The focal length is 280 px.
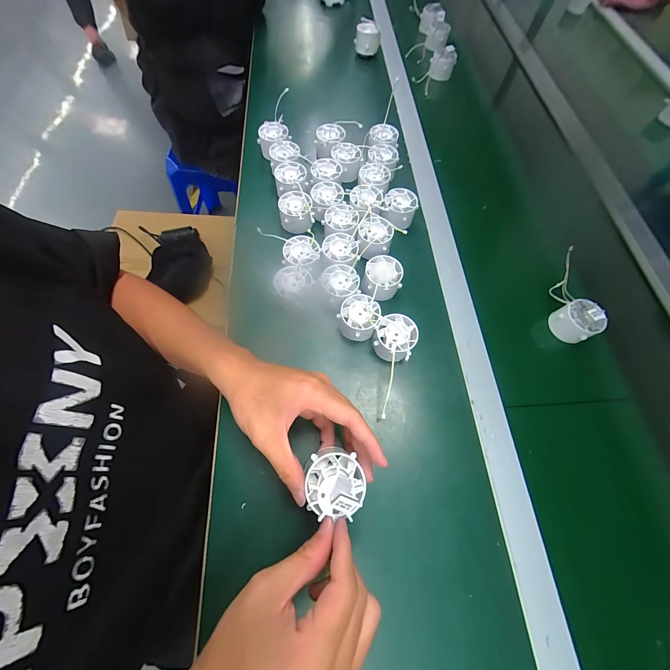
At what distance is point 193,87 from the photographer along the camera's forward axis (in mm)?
674

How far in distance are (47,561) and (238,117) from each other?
2.902ft

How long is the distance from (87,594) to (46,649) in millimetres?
26

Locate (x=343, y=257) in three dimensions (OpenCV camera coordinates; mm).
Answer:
(12, -104, 377)

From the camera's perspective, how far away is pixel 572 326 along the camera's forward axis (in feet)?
1.205

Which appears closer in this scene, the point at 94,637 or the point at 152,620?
the point at 94,637

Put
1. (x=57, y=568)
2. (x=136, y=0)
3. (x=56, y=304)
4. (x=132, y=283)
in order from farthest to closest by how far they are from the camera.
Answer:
(x=136, y=0)
(x=132, y=283)
(x=56, y=304)
(x=57, y=568)

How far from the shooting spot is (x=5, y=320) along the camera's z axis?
17.9 centimetres

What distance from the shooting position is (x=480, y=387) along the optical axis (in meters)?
0.348

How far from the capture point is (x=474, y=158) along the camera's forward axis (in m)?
1.203

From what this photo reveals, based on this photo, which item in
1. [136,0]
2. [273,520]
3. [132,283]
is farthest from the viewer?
[136,0]

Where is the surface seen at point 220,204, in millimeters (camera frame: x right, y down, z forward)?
(-541, -618, 1340)

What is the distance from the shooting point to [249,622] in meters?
0.171

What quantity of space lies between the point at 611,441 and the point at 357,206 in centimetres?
49.6

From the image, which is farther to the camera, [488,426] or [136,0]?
[136,0]

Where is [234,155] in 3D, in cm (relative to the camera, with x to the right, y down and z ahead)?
(-28.9, -51.6, 81.7)

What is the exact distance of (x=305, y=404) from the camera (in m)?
0.231

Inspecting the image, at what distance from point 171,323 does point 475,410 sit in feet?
1.168

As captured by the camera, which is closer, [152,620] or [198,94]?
[152,620]

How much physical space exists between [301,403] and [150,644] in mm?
213

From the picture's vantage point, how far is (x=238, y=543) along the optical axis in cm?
27.4

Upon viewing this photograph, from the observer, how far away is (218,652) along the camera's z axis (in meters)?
0.166
